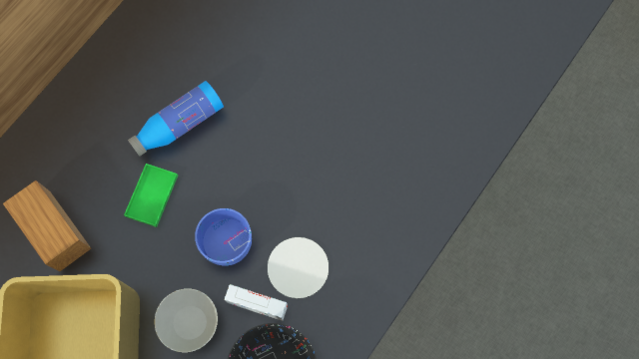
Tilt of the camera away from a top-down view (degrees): 17 degrees
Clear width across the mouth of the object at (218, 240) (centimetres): 7.5 centimeters
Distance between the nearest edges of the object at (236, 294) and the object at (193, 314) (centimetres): 1.6 centimeters
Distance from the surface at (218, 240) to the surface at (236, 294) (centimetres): 9.8 centimeters
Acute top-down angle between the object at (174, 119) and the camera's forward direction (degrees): 54 degrees
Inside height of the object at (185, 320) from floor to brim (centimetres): 3.3 centimeters
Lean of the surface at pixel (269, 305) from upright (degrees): 90 degrees
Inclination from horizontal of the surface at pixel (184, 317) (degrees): 0 degrees
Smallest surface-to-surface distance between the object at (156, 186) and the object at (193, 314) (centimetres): 11.1 centimeters
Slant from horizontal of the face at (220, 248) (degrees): 0 degrees
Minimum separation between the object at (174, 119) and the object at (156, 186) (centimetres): 1.4 centimeters
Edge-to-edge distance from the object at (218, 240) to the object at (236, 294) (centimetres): 3.1 centimeters
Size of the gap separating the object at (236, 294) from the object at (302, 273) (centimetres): 1.3 centimeters
